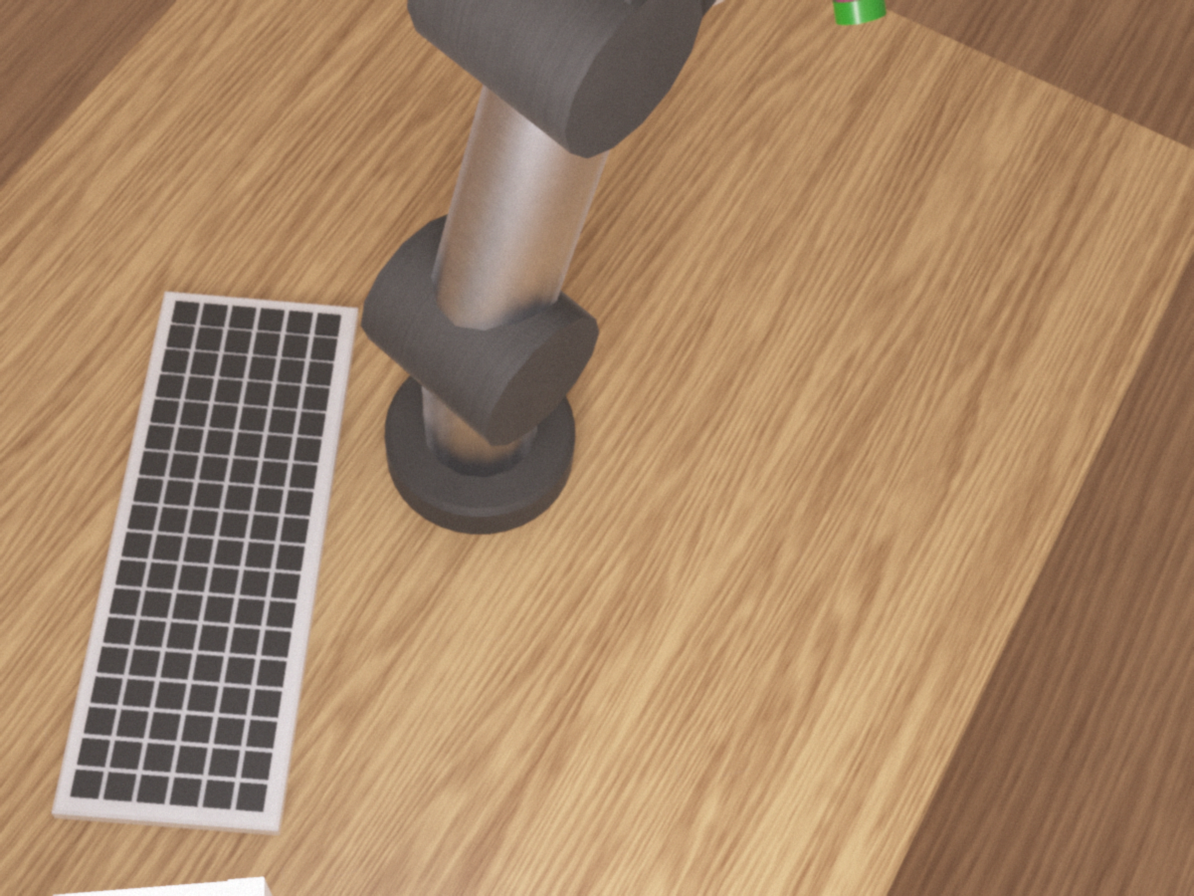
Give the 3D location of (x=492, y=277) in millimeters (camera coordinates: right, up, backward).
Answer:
(-56, 91, -896)

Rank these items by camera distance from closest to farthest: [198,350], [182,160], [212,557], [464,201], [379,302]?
1. [464,201]
2. [379,302]
3. [212,557]
4. [198,350]
5. [182,160]

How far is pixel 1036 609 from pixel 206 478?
3.664 ft

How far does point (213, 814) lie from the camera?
973mm

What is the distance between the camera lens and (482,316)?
91.7 centimetres

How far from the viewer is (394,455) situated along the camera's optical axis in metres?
1.07

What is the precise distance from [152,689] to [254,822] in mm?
103

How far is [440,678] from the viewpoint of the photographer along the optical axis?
3.395 ft

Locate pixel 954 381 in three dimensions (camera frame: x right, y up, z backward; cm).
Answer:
(24.5, 4.5, -115.7)

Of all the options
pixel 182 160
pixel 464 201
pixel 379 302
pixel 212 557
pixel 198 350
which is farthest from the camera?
pixel 182 160

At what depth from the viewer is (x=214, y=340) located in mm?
1117

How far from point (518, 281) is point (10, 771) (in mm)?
422

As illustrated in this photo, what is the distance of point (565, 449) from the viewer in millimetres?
1075

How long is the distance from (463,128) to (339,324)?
0.20 m

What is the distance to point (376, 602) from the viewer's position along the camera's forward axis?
41.55 inches

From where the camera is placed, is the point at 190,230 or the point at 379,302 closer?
the point at 379,302

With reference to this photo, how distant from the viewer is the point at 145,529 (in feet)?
3.45

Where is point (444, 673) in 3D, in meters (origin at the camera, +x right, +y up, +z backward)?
(-0.094, -0.138, -1.037)

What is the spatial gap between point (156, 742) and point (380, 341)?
0.27m

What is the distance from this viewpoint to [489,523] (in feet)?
3.49

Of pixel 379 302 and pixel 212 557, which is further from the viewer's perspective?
pixel 212 557

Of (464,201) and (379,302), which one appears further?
(379,302)

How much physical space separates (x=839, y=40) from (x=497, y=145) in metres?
0.54
